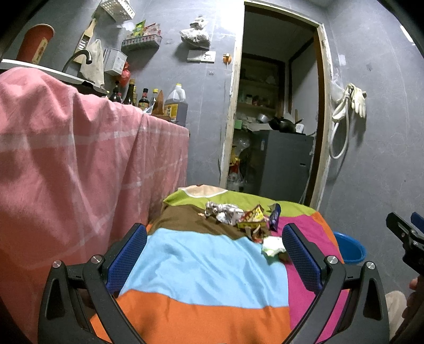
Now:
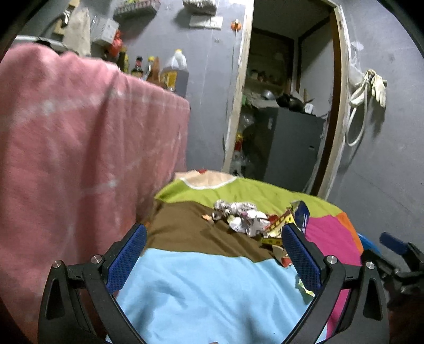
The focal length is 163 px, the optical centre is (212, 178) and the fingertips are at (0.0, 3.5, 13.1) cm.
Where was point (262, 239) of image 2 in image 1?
[238, 223]
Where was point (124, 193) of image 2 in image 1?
[144, 193]
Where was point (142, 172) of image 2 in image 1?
[154, 182]
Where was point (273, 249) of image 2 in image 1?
[245, 230]
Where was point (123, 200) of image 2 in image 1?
[143, 197]
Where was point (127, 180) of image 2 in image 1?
[146, 185]
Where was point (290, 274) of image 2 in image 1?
[258, 246]
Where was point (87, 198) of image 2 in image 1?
[123, 191]
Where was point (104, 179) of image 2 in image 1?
[134, 179]
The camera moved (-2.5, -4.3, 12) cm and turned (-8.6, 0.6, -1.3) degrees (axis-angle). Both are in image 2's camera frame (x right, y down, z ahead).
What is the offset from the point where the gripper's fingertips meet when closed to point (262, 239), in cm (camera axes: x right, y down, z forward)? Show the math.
In image 1: (238, 223)
Lens distortion: small
With the camera's turn undone = (238, 223) rotated by (8.6, -0.6, 1.3) degrees = (235, 198)
Shift in y = 198 − 239 = -41 px
Pixels from centre = 198 − 178 = 20 px
Depth = (focal length × move down − pixels from centre × move ahead) / shift = (163 × (-4.3) − 20 × 12) / (-41) = (-700.9 − 240) / (-41) = -940.9 / (-41) = 22.9 cm
Right of the camera ≈ 7.6 cm
Down from the camera ≈ 9.3 cm
Offset = (right, down, depth) − fingertips = (7.6, 9.3, 22.9) − (0.0, 3.5, 13.1) = (7.6, 5.8, 9.8) cm
Between the fingers? no
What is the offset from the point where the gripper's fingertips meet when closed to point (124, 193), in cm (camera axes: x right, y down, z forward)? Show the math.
In image 1: (144, 193)
Lens distortion: significant, but it mostly cancels in the depth
With the camera's turn undone = (144, 193) rotated by (8.6, -0.6, 1.3) degrees = (142, 167)
Shift in y = 167 − 193 = -26 px
Pixels from centre = 167 − 178 = -11 px
Depth = (focal length × move down − pixels from centre × move ahead) / shift = (163 × (-4.3) − (-11) × 12) / (-26) = (-700.9 − (-132)) / (-26) = -568.9 / (-26) = 21.9 cm
Right of the camera ≈ -13.3 cm
Down from the camera ≈ 2.2 cm
Offset = (right, down, depth) − fingertips = (-13.3, 2.2, 21.9) − (0.0, 3.5, 13.1) = (-13.3, -1.3, 8.8) cm
Between the fingers? no
